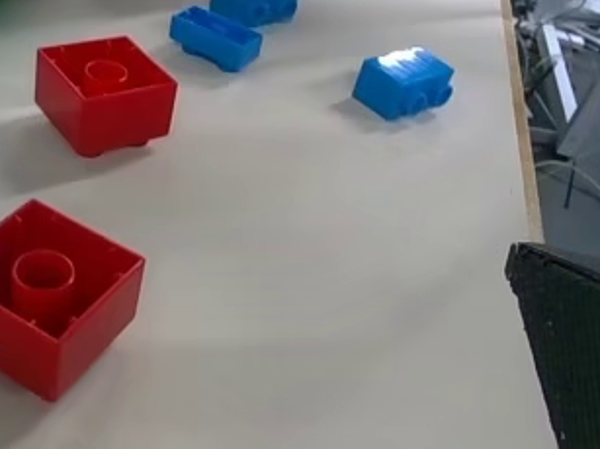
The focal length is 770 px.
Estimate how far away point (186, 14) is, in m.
0.30
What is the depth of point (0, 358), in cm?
16.4
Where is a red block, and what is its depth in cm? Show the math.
Position in the image: (65, 285)
Opposite edges: (8, 374), (87, 228)
Apparent size = sqrt((87 - 8)**2 + (374 - 228)**2) = 166 px
True size ~ 3.6 cm
Depth = focal length * true size / apparent size = 770 * 3.6 / 166 = 16.7 cm
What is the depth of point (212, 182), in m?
0.24
